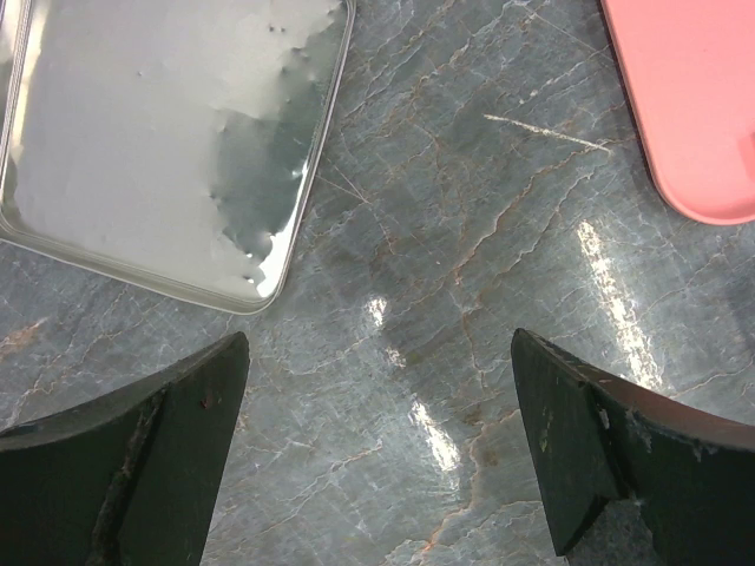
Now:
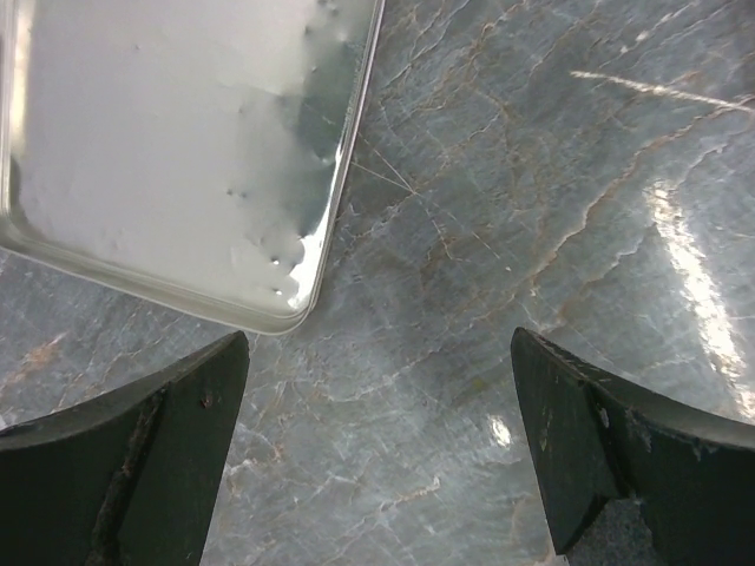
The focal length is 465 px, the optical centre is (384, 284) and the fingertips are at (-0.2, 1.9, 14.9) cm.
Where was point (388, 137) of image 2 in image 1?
[346, 157]
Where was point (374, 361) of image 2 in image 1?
[329, 339]
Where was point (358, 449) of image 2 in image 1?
[313, 417]
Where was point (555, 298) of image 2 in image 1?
[473, 287]
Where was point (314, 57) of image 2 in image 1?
[288, 91]
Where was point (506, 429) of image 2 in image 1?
[436, 395]
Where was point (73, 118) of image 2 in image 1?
[73, 129]
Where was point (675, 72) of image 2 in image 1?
[557, 120]
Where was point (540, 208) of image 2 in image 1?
[462, 215]
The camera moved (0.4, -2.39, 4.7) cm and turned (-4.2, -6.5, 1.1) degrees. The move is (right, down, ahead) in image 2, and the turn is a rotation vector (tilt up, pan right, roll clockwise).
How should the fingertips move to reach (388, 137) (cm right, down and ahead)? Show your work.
Same point in image 1: (346, 157)
Lens distortion: small
Without the rotation = (346, 157) rotated by (4.2, 6.5, -1.1) degrees = (396, 120)
Parallax in y = 120 - 137 = -17 px
Pixels from centre = 120 - 284 = -164 px
Depth = (focal length * move down - pixels from centre * move ahead) / parallax = (465 * (-2.39) - (-164) * 4.7) / (-17) = (-1111.35 - (-770.8)) / (-17) = -340.55 / (-17) = 20.0 cm
Right of the camera = (x - centre x) * depth / focal length = (388 - 384) * 20.0 / 465 = 0.2 cm
Down from the camera = (y - centre y) * depth / focal length = (137 - 284) * 20.0 / 465 = -6.3 cm
From the fingertips = (right, down, depth) - fingertips = (0.2, -6.3, 20.0) - (-0.2, 1.9, 14.9) = (0.4, -8.2, 5.1) cm
If I closed now, would that point be between the fingertips? no
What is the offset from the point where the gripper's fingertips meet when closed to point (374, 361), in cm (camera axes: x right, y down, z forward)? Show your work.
Same point in image 1: (329, 339)
Lens distortion: small
Without the rotation = (329, 339) rotated by (4.2, 6.5, -1.1) degrees = (383, 305)
Parallax in y = 305 - 361 = -56 px
Pixels from centre = 305 - 284 = 21 px
Depth = (focal length * move down - pixels from centre * move ahead) / parallax = (465 * (-2.39) - 21 * 4.7) / (-56) = (-1111.35 - 98.7) / (-56) = -1210.05 / (-56) = 21.6 cm
Right of the camera = (x - centre x) * depth / focal length = (374 - 384) * 21.6 / 465 = -0.5 cm
Down from the camera = (y - centre y) * depth / focal length = (361 - 284) * 21.6 / 465 = 3.6 cm
From the fingertips = (right, down, depth) - fingertips = (-0.5, 3.6, 21.6) - (-0.2, 1.9, 14.9) = (-0.3, 1.7, 6.7) cm
If I closed now, would that point be between the fingertips? no
